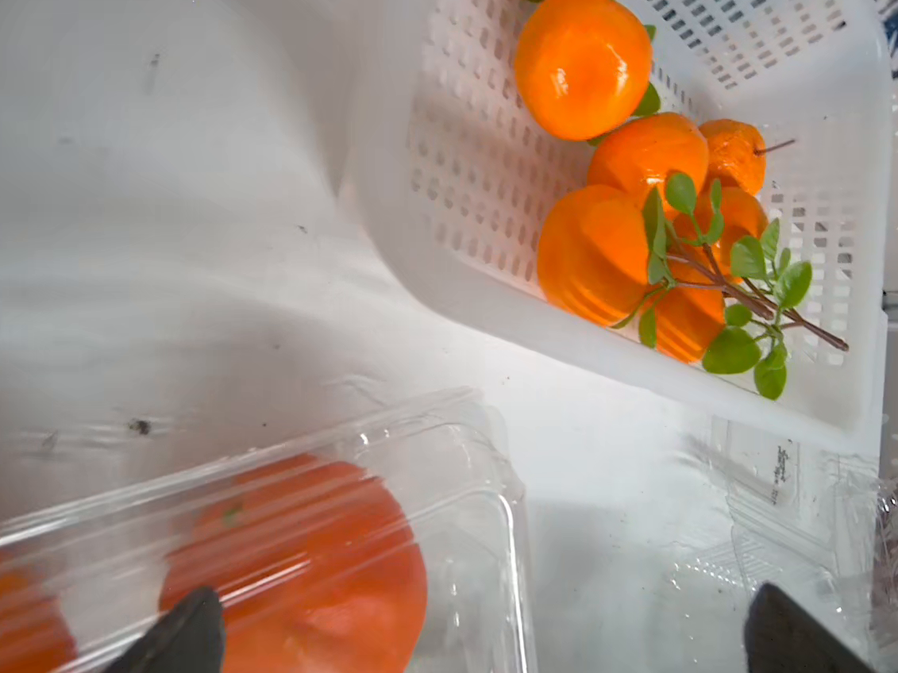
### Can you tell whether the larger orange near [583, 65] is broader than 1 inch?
Yes.

